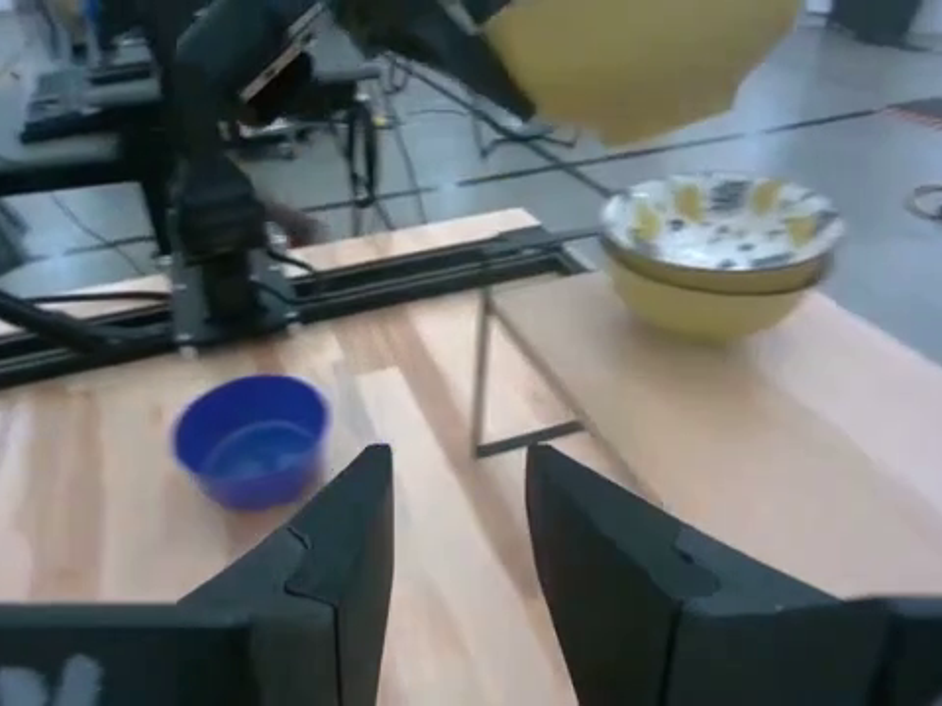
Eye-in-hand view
To lose sight of the patterned bowl seen at 717,232 as quickly as possible by panning, which way should the camera go, left or right?
=> Left.
Turn this picture through a full turn: is the blue mini bowl seen at 250,430 then on the right or left of it?
=> Left.
Which way should the blue mini bowl seen at 250,430 slide to get closer to the centre of the photo, right or left?
=> Right.
